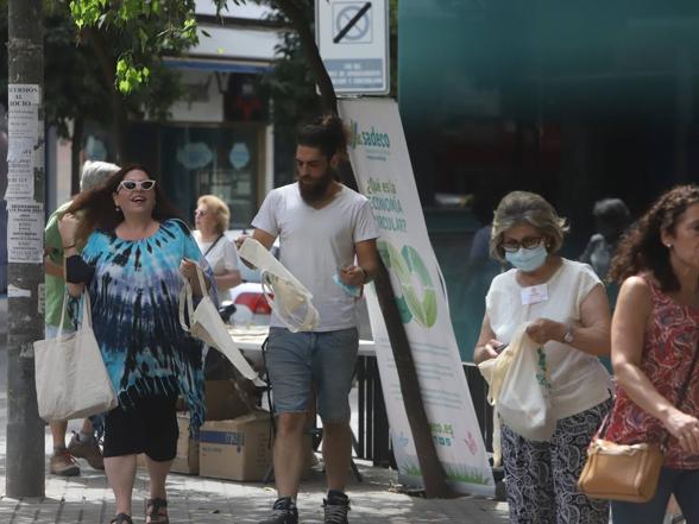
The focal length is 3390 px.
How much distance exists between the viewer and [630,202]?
65.9 ft

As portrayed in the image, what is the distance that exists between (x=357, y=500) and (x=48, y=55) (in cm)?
2765

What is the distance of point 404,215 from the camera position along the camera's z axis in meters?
18.0

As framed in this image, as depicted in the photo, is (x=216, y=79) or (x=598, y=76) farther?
(x=216, y=79)

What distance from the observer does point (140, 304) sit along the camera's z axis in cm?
1539

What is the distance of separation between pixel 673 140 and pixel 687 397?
9.07m

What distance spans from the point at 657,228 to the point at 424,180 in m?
10.4

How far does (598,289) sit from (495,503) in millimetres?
5866

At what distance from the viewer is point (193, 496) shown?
18.5m

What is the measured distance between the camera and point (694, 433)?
399 inches

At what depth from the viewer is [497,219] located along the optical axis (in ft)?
41.8

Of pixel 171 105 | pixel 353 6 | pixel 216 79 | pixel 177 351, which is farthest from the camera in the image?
pixel 216 79

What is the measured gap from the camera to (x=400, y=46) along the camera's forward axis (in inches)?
846

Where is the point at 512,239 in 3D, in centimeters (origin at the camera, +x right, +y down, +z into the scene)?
(60, -8, 1252)

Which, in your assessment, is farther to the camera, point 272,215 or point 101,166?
point 101,166

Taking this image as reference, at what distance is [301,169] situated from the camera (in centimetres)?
1616

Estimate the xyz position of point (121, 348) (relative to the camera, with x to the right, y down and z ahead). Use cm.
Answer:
(-104, 40, 1548)

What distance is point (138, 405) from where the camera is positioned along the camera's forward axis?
15.5 meters

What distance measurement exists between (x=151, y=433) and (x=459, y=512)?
8.26ft

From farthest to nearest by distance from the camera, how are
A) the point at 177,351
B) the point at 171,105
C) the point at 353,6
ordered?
1. the point at 171,105
2. the point at 353,6
3. the point at 177,351

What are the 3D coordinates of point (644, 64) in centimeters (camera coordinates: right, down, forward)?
(173, -115, 1981)

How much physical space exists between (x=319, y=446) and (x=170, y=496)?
12.2ft

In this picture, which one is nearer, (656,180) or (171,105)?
(656,180)
